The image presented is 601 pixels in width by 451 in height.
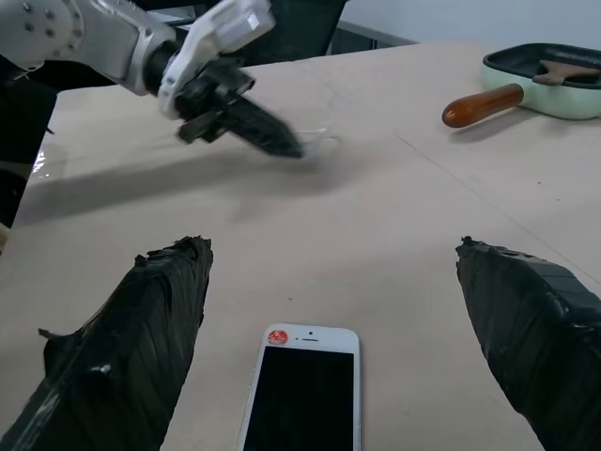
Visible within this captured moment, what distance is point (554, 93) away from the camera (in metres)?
0.381

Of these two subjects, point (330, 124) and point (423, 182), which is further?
point (330, 124)

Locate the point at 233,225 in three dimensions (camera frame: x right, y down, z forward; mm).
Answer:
(-48, 0, 286)

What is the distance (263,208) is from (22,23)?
0.207 meters

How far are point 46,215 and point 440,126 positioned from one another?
1.319 ft

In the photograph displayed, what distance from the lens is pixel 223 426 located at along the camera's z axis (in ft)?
0.574

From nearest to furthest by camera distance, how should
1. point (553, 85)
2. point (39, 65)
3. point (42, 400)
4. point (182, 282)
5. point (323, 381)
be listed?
point (42, 400)
point (182, 282)
point (323, 381)
point (39, 65)
point (553, 85)

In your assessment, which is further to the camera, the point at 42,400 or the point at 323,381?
the point at 323,381

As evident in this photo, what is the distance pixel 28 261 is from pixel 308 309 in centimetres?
21.2

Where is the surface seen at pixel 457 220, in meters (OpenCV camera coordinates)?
(0.122, -0.003, 0.281)

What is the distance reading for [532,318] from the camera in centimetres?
6.8

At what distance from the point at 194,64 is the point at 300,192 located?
128 millimetres

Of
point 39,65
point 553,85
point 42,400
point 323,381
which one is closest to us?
point 42,400

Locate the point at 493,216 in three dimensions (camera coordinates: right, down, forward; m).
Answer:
(0.151, -0.006, 0.283)

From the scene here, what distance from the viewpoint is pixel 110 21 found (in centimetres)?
27.7

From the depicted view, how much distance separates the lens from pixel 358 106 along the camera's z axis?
0.463 meters

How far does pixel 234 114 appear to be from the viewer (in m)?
0.291

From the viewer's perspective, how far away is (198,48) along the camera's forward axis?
0.884 ft

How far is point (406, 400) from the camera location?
0.578ft

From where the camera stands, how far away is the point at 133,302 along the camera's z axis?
66 mm

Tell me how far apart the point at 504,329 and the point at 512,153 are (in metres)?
0.342

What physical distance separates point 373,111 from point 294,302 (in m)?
0.304

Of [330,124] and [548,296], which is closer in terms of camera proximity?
[548,296]
